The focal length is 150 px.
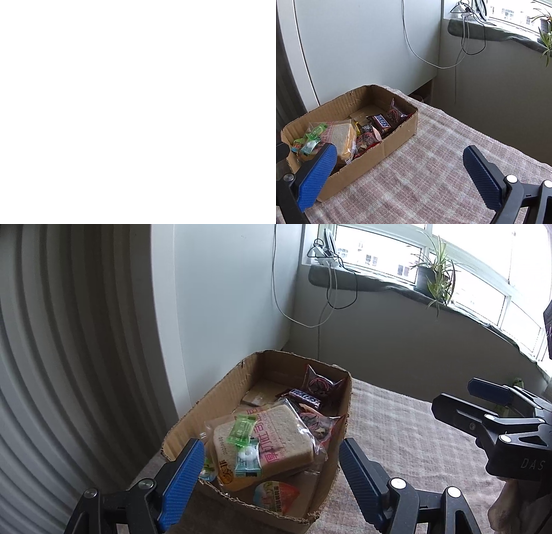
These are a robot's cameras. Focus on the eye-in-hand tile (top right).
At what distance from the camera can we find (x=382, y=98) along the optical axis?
0.39 meters

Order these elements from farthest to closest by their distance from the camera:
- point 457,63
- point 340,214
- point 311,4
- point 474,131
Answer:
point 457,63 > point 474,131 > point 311,4 > point 340,214

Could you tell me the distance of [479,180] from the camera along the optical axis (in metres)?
0.09

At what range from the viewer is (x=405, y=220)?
0.641 ft

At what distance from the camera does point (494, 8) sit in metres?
0.99

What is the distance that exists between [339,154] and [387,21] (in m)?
0.40

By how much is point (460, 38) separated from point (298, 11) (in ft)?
2.10

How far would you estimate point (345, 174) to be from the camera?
0.20 meters

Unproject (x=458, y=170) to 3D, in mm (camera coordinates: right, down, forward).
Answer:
(86, 111, 273)

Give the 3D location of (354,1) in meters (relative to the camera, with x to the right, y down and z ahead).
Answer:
(-0.145, -0.279, 0.295)

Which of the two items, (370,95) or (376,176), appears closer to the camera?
(376,176)

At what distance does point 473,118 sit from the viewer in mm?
792

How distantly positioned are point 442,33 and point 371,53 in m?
0.42

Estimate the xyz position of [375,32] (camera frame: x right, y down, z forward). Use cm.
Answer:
(-10.9, -23.3, 40.0)

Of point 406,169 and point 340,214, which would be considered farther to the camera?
point 406,169

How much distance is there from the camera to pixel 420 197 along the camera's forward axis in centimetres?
23.0

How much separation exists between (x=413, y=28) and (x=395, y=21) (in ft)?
0.35

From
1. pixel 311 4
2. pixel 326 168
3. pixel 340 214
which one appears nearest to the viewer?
pixel 326 168

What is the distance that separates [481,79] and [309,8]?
2.309 ft

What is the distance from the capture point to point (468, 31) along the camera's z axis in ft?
1.94

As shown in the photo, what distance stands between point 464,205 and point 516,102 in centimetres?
56.8

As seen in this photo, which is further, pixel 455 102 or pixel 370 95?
pixel 455 102

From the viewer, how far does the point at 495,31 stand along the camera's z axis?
0.52m
